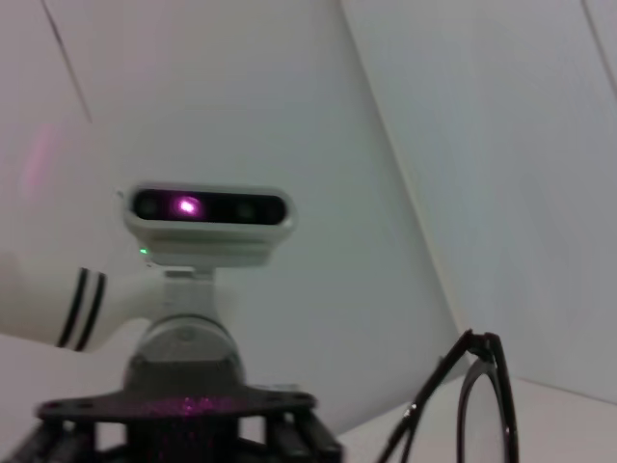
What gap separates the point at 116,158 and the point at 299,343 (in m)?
0.329

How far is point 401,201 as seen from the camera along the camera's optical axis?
821mm

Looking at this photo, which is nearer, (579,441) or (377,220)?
(579,441)

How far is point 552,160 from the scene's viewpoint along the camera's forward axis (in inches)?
21.06

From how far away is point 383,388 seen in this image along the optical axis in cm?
78.5

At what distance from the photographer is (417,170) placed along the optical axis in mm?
761

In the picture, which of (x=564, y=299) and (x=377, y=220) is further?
(x=377, y=220)

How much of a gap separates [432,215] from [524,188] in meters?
0.198

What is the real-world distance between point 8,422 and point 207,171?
375 mm

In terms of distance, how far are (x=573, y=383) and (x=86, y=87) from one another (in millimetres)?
627

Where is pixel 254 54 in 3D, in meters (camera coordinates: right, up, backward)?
(-0.077, 0.226, -0.741)

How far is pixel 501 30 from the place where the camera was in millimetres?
528

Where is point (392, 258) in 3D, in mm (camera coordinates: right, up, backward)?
(109, -35, -816)

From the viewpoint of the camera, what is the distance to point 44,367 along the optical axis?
0.689 m

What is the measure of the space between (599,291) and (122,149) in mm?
549

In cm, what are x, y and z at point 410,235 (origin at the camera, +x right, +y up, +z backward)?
(13.5, -0.4, -82.5)

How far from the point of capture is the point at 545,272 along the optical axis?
0.590 m

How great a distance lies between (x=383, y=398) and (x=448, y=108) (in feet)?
1.267

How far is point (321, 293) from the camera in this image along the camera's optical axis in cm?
78.4

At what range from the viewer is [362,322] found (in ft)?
2.616
